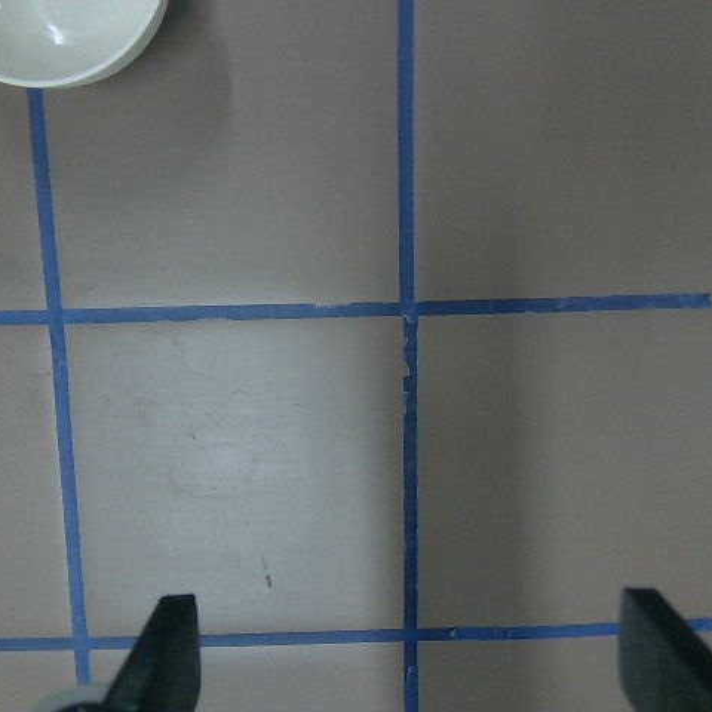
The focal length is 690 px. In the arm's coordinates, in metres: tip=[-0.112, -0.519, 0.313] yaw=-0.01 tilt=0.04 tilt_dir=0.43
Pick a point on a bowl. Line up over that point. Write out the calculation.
Bowl: at (22, 43)
Going straight down, the gripper lands at: (357, 397)
Error right in the image ≈ -0.205 m
Error up in the image ≈ 0.230 m
Image right, in the arm's axes = (cos(yaw), sin(yaw)) = (cos(-0.01), sin(-0.01)) = (1.000, -0.010)
Image up, in the arm's axes = (-sin(yaw), cos(yaw)) = (0.010, 1.000)
Move = error right × image right + error up × image up = -0.205 × (1.000, -0.010) + 0.230 × (0.010, 1.000) = (-0.203, 0.232) m
Target = tip + move = (-0.112, -0.519) + (-0.203, 0.232) = (-0.315, -0.287) m
Distance to move = √((-0.203)² + 0.232²) = 0.308 m
Lined up before moving (within 0.02 m)? 0.308 ≥ 0.02, so no
